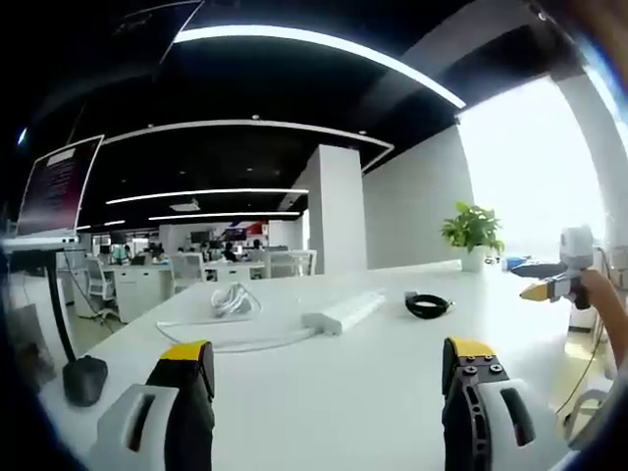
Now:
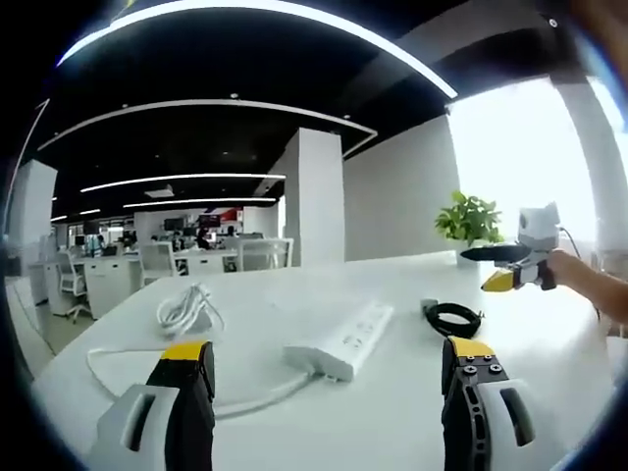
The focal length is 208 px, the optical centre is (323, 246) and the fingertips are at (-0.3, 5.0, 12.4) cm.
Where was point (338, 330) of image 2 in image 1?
[337, 304]
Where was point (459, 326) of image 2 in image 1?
[428, 308]
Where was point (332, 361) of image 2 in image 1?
[330, 321]
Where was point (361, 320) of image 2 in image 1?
[356, 301]
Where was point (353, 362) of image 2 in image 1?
[343, 320]
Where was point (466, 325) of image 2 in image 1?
[433, 308]
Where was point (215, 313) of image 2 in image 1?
[255, 300]
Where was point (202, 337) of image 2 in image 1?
[243, 317]
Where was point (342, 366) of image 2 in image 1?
[336, 324]
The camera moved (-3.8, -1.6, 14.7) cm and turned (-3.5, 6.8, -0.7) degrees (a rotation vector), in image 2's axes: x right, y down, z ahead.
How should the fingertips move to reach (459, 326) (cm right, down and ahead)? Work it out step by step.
Same point in image 1: (428, 308)
Lens distortion: too large to triangulate
Depth ≈ 23.4 cm
Right of the camera ≈ 19.4 cm
Down from the camera ≈ 11.3 cm
From the fingertips = (right, down, depth) - fingertips = (19.4, 11.3, 23.4) - (-0.3, 5.0, 12.4) = (19.7, 6.3, 11.0) cm
Between the fingers? no
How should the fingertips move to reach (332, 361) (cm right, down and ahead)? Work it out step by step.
Same point in image 1: (330, 321)
Lens distortion: too large to triangulate
Depth ≈ 19.4 cm
Right of the camera ≈ 0.9 cm
Down from the camera ≈ 12.0 cm
From the fingertips = (right, down, depth) - fingertips = (0.9, 12.0, 19.4) - (-0.3, 5.0, 12.4) = (1.2, 7.0, 7.0) cm
Between the fingers? no
